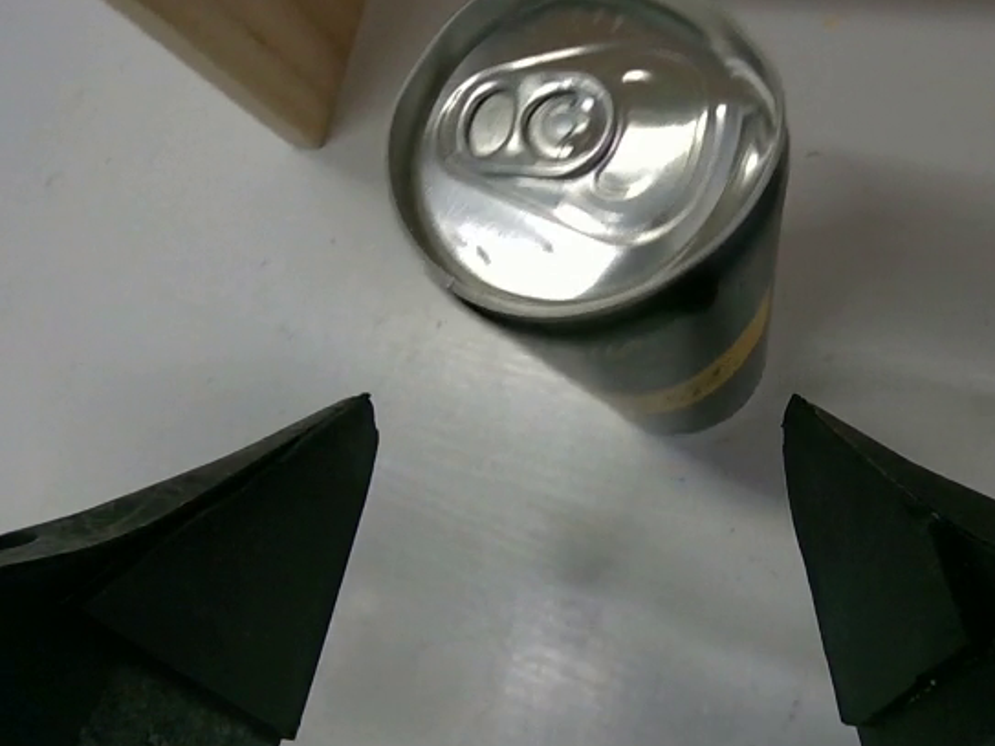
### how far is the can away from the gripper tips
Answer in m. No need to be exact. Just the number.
0.07

